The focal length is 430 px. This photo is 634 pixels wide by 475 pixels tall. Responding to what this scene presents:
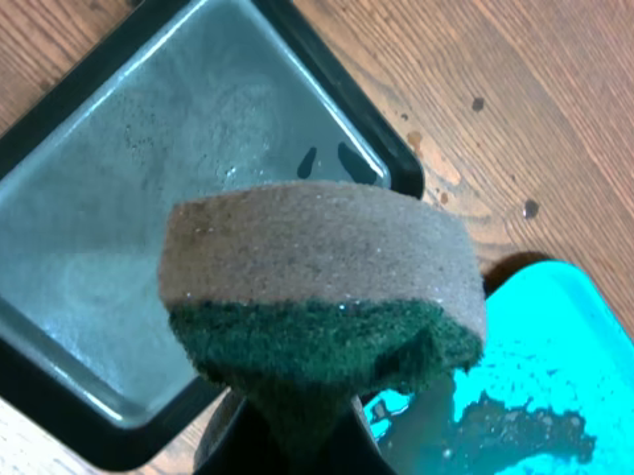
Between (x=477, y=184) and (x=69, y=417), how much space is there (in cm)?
31.7

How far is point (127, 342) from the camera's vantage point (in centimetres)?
27.5

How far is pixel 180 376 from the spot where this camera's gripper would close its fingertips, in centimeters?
22.0

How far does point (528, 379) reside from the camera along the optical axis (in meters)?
0.356

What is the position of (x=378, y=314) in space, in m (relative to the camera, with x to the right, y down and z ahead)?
(0.009, 0.011, 0.063)

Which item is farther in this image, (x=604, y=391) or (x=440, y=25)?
(x=604, y=391)

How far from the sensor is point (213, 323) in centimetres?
6.3

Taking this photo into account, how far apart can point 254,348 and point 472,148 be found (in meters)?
0.289

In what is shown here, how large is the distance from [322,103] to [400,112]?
0.188 feet

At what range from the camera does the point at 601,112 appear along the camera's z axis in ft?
1.092

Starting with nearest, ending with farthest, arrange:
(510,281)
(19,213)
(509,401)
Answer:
1. (19,213)
2. (510,281)
3. (509,401)

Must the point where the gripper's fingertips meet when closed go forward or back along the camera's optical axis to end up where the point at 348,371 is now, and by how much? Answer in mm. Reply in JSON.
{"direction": "back", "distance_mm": 30}

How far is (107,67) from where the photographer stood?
23.7 centimetres

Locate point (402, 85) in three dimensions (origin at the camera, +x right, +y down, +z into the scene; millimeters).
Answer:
(57, -103, 294)

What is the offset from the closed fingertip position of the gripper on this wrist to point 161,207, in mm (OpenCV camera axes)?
(-91, -53, 170)

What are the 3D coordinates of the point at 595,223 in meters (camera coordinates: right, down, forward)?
(0.220, -0.011, 0.349)

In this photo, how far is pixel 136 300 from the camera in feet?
0.890

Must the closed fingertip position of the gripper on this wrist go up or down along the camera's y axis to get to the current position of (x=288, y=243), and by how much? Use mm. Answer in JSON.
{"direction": "up", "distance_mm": 33}

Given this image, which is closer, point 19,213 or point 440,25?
point 19,213

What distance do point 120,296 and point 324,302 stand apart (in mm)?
245

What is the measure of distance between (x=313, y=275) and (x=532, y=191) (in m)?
0.317

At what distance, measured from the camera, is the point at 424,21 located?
290 millimetres

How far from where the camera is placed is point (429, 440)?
34.4 centimetres

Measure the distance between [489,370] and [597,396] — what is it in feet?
0.365

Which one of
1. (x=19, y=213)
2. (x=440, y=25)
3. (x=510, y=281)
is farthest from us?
(x=510, y=281)

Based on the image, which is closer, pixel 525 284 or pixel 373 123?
pixel 373 123

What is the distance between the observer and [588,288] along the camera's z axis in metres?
0.337
